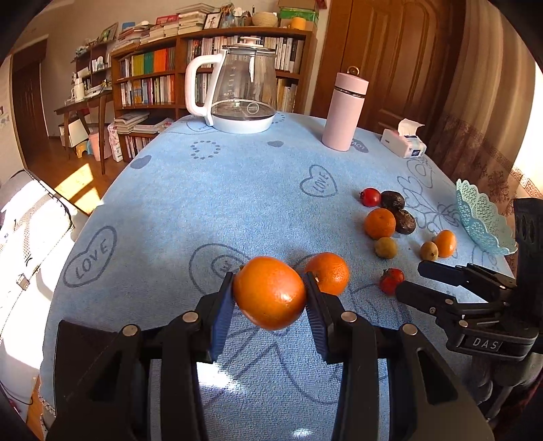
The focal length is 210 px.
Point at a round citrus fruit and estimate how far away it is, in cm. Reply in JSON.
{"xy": [269, 292], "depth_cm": 9.7}
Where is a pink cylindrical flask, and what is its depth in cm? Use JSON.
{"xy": [344, 110], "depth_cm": 34.7}
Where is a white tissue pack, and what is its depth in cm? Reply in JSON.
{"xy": [404, 141], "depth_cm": 43.5}
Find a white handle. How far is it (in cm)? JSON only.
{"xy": [191, 84], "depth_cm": 31.7}
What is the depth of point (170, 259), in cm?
17.5
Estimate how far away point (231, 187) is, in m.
0.262
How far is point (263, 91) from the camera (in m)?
0.367
